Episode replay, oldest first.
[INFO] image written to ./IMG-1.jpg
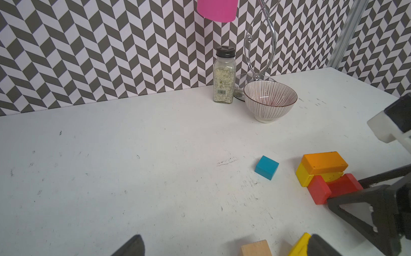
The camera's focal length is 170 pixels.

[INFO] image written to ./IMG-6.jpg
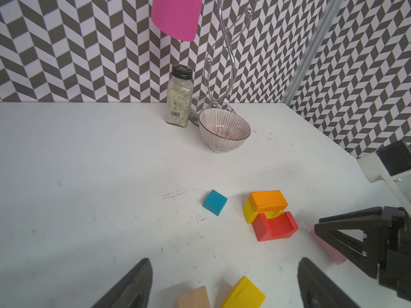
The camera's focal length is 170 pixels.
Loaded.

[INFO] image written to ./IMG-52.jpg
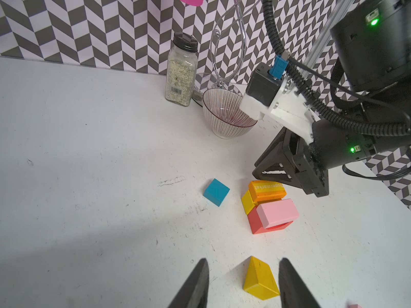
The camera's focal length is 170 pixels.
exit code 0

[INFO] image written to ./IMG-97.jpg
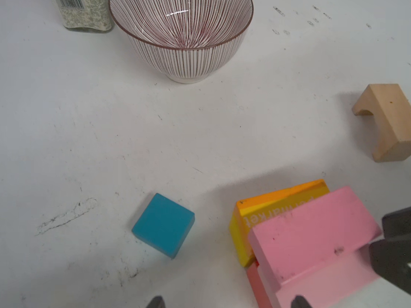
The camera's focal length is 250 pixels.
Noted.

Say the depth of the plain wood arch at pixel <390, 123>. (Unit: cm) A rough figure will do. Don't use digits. nineteen centimetres
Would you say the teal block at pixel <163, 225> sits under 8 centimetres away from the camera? no
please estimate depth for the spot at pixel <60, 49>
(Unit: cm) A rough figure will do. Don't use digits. twenty-seven centimetres
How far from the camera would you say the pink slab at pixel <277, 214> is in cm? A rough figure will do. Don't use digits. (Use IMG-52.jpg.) twenty-two centimetres
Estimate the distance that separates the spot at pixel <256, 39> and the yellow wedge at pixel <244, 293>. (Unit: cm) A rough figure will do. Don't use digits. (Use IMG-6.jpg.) sixty-two centimetres
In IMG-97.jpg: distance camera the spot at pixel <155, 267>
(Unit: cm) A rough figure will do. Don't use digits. sixteen centimetres
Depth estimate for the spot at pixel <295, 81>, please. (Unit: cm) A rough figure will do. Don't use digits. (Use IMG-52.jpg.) sixteen centimetres
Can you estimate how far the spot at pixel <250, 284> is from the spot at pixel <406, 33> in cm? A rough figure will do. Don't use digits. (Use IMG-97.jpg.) thirty-six centimetres
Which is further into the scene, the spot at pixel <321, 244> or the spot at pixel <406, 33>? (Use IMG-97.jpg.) the spot at pixel <406, 33>
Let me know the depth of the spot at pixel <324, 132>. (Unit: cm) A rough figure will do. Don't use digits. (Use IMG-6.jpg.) sixty-six centimetres
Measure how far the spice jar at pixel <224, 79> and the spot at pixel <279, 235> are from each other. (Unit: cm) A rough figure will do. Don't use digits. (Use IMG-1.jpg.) thirty-two centimetres
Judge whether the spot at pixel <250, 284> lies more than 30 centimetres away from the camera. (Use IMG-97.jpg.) no
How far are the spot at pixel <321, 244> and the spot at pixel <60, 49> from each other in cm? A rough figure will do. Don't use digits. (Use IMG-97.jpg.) twenty-nine centimetres
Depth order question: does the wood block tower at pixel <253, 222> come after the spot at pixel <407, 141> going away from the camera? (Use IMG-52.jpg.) yes
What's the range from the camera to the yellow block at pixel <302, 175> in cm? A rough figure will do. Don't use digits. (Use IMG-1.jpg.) twenty-five centimetres
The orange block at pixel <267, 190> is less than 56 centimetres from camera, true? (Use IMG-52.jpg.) yes
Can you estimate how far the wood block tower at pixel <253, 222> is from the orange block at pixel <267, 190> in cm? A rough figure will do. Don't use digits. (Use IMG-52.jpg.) five centimetres
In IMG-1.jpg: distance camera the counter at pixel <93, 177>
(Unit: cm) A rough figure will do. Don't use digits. twenty-seven centimetres
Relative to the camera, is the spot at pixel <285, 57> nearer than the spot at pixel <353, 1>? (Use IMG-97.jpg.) yes
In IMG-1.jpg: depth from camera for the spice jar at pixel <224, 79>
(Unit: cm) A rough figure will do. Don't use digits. forty-one centimetres
